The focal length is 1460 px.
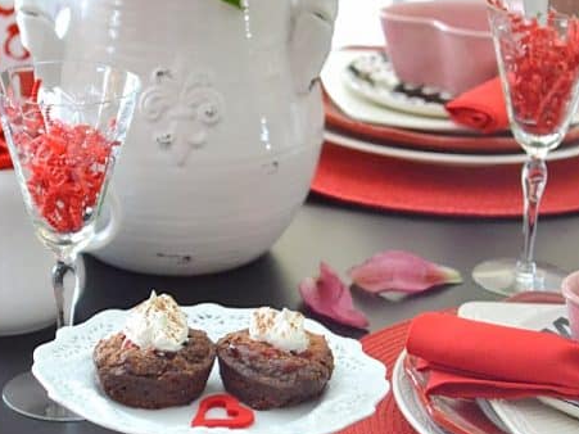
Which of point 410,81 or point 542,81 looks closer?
point 542,81

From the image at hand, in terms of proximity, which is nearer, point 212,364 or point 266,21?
point 212,364

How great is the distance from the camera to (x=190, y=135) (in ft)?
3.69

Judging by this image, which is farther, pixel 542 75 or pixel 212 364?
pixel 542 75

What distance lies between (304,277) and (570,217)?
12.1 inches

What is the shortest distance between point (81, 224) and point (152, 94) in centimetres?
19

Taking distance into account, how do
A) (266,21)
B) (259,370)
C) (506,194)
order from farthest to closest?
1. (506,194)
2. (266,21)
3. (259,370)

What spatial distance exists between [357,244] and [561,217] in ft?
0.71

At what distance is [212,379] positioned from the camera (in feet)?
2.83

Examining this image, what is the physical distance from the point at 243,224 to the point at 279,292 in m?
0.06

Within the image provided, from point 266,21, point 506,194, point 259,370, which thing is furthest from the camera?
point 506,194

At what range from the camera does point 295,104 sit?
46.1 inches

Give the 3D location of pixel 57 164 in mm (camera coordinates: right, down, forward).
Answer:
(-148, -33, 925)

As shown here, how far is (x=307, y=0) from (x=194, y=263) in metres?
0.23

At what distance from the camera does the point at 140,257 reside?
3.88ft

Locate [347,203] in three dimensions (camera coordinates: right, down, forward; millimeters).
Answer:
(54, -13, 1367)

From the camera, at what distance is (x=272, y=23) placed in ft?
3.78

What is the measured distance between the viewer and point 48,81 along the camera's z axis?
108cm

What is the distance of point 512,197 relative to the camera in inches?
55.1

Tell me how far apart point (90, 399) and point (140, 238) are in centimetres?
39

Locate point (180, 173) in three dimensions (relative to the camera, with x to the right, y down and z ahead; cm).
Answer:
(-8, -3, 113)

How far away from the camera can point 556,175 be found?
146 centimetres

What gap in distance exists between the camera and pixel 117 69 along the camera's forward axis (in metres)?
1.04
